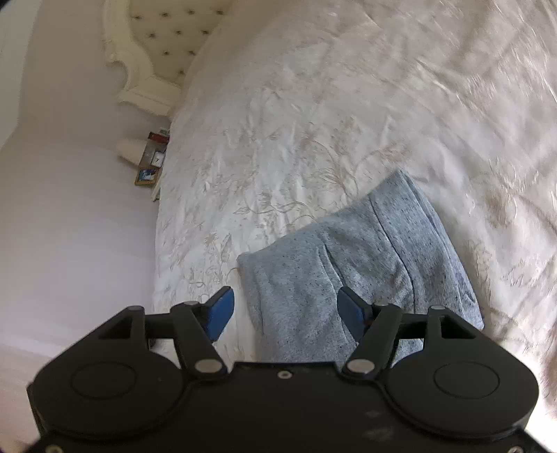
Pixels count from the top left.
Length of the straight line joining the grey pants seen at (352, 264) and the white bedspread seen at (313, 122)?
Just about 9.3 inches.
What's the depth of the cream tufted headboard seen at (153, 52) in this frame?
Somewhere near 44.3 inches.
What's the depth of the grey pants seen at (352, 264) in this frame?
The grey pants seen at (352, 264) sits about 11.0 inches away.
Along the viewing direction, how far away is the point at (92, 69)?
It's roughly 42.2 inches from the lens.
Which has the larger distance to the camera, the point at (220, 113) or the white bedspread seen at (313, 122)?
I think the point at (220, 113).
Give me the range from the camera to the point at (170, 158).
Depth: 45.3 inches.
